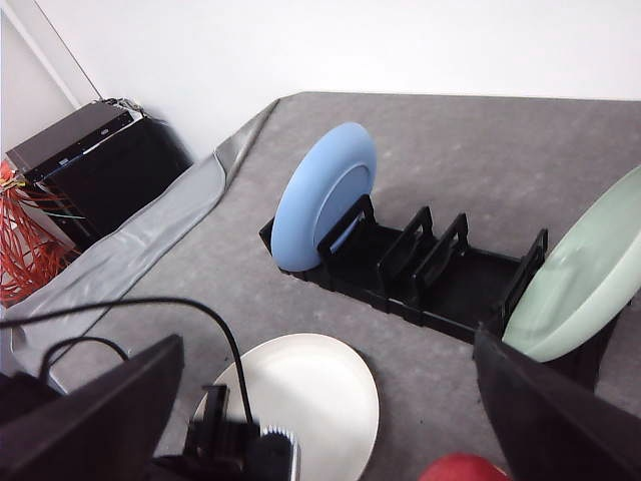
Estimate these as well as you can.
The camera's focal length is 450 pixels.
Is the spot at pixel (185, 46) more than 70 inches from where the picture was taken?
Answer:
No.
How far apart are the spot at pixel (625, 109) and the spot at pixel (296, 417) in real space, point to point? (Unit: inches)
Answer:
24
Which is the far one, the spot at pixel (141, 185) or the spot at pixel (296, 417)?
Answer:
spot at pixel (141, 185)
